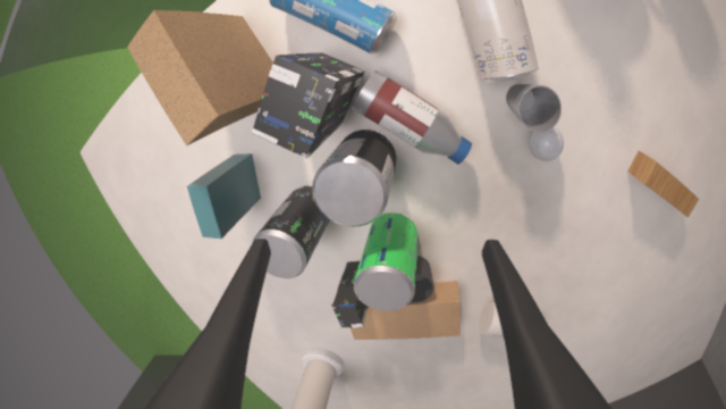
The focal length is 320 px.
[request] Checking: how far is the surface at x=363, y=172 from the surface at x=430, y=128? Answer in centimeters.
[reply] 8.9 cm
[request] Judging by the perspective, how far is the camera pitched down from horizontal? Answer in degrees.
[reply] 61°
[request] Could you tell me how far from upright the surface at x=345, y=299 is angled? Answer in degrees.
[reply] 2°
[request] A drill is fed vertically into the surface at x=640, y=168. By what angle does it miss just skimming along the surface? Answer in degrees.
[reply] 0°
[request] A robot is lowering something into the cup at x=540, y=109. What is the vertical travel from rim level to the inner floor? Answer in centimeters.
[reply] 6.7 cm
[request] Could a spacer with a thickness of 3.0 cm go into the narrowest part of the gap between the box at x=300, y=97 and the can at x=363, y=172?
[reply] no
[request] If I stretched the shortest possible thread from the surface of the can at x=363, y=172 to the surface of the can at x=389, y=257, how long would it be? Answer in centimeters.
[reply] 4.2 cm
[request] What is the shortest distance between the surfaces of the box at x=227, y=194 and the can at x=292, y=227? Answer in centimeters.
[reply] 4.4 cm
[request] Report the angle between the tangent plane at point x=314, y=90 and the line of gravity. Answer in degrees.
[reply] 90°
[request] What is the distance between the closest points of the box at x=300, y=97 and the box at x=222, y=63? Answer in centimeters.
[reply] 2.0 cm
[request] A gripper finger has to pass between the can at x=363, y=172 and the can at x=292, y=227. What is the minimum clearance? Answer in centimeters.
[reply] 4.0 cm
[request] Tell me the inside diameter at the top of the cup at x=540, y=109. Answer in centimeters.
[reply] 4.4 cm
